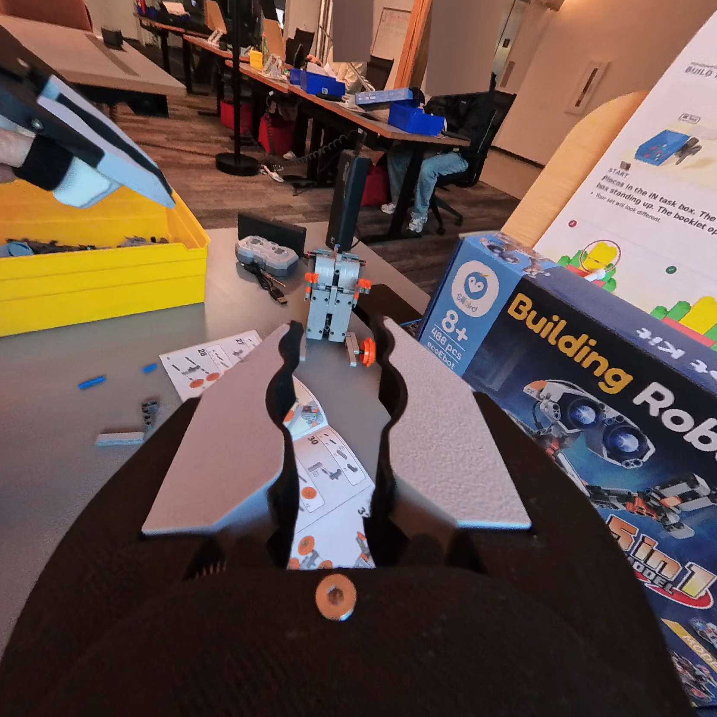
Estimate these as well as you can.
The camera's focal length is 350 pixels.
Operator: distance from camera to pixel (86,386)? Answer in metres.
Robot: 0.36 m, roughly.
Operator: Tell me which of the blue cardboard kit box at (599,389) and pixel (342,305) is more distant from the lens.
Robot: That's pixel (342,305).
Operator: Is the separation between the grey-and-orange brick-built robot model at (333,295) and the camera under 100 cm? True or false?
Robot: True
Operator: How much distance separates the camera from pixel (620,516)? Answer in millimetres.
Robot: Its depth is about 244 mm.
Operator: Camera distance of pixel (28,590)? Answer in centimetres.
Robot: 23 cm, roughly.
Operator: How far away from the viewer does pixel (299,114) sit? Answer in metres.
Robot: Somewhere near 3.30 m.
